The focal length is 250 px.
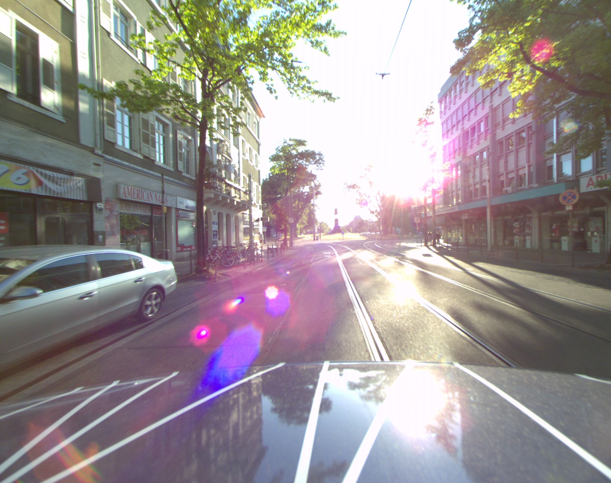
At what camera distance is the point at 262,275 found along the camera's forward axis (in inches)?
434

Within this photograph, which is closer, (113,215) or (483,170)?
(113,215)

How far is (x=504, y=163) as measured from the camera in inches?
781

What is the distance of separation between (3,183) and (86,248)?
2.93 metres

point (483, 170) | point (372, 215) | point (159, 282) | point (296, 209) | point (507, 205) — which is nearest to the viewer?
point (159, 282)

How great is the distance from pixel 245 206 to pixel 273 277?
1502 cm

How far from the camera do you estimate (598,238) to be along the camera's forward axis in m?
12.6

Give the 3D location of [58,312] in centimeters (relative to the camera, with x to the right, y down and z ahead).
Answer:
(-313, 91, 355)

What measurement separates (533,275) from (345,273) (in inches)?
242

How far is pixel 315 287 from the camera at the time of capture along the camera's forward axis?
7.89 m

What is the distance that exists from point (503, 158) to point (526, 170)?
2590 millimetres

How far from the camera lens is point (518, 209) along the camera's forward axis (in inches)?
697

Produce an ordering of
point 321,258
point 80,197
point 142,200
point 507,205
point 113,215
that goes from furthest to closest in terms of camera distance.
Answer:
point 507,205 > point 321,258 > point 142,200 > point 113,215 > point 80,197

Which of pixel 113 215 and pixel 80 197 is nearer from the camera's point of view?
pixel 80 197

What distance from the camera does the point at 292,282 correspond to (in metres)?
8.96

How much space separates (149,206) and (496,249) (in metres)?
20.9

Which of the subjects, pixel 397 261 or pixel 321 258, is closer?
pixel 397 261

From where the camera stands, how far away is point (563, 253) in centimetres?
1206

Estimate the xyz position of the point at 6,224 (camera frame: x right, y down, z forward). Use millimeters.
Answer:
(-7765, -456, 7344)

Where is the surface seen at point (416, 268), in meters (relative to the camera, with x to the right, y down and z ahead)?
(4.57, 1.09, 9.85)

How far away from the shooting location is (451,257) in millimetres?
13227

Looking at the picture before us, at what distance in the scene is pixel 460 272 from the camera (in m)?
8.48

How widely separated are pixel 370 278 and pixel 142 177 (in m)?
11.3
